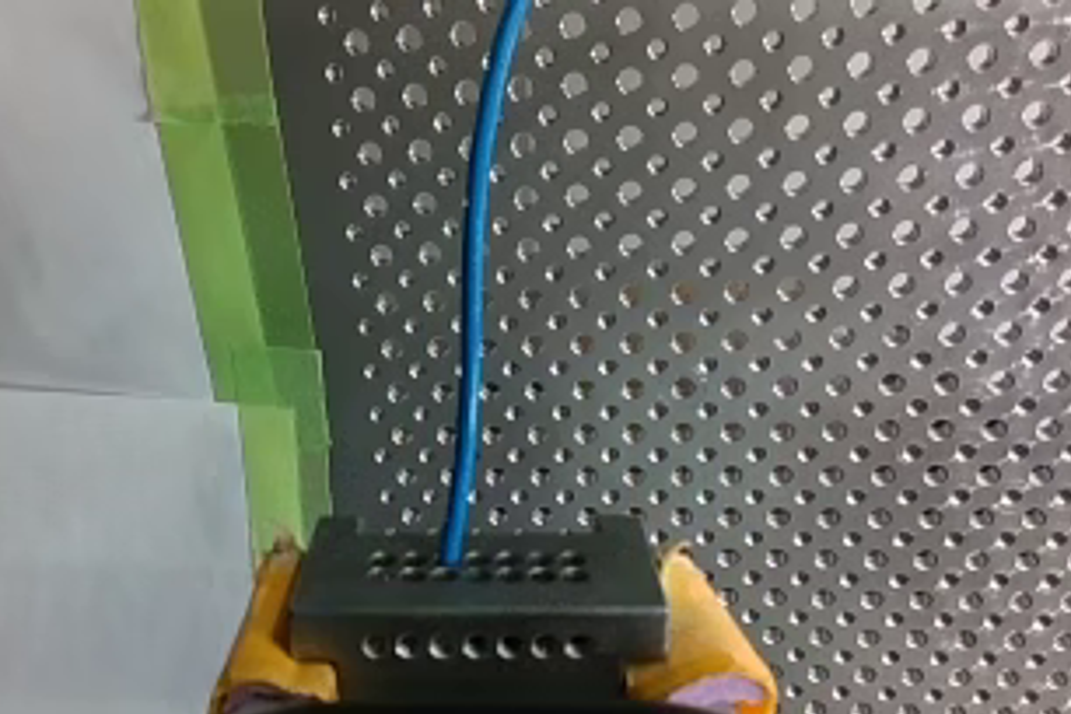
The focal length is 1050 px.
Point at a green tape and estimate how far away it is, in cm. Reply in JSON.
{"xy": [204, 50], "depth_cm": 40.3}
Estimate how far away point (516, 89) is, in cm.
39.2
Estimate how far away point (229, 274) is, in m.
0.44
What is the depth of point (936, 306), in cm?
40.7
